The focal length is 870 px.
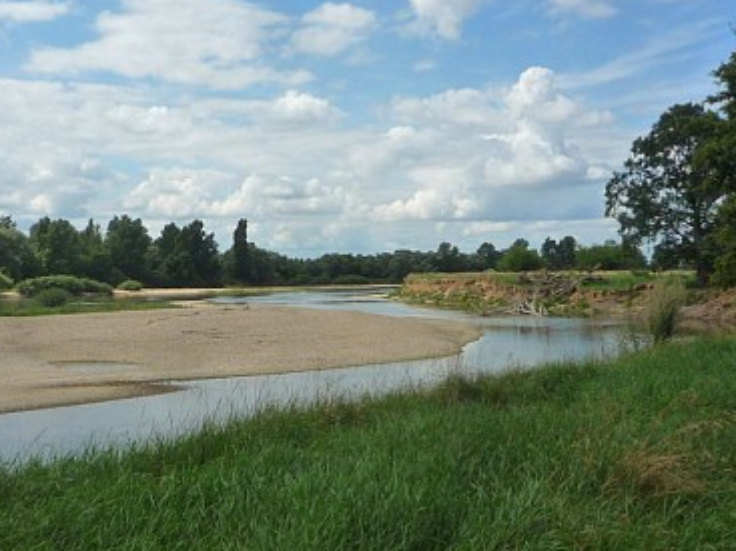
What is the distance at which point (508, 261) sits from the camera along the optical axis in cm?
7887

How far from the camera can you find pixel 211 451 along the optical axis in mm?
8878

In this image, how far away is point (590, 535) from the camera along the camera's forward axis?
540cm

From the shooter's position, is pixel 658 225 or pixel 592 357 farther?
pixel 658 225

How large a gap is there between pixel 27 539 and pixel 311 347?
20.0 m

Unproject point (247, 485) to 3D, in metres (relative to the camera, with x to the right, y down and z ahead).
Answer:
(-0.97, 1.68, 6.95)

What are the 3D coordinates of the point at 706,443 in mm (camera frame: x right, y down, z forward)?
(3062, 1527, 8327)

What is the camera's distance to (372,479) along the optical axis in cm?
661

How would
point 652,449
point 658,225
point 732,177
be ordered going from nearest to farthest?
point 652,449, point 732,177, point 658,225

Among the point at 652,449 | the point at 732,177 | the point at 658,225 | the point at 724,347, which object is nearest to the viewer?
the point at 652,449

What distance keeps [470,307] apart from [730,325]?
29496 millimetres

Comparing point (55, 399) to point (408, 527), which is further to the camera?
point (55, 399)

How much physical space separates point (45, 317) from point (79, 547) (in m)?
34.3

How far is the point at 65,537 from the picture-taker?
18.8ft

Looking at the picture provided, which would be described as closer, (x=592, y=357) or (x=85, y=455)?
(x=85, y=455)

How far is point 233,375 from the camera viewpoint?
758 inches

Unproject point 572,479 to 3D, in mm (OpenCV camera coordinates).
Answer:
(1502, 1516, 6711)

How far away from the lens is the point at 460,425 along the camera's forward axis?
9111 millimetres

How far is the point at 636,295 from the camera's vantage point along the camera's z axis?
1768 inches

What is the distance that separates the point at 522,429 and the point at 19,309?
40222mm

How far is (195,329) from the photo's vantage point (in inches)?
1223

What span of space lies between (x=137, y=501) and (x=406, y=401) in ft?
18.5

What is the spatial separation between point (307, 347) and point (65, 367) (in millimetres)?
7708
